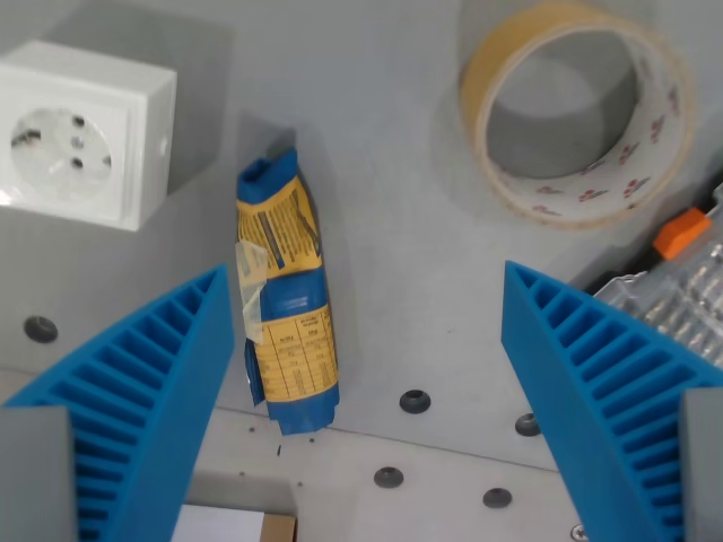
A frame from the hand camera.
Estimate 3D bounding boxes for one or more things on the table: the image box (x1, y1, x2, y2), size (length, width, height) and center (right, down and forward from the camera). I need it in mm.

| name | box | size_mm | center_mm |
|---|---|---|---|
| masking tape roll | [460, 3, 695, 229] | [84, 81, 50] | [87, -68, 291] |
| blue and yellow packet | [237, 150, 339, 435] | [147, 45, 36] | [-39, 15, 342] |

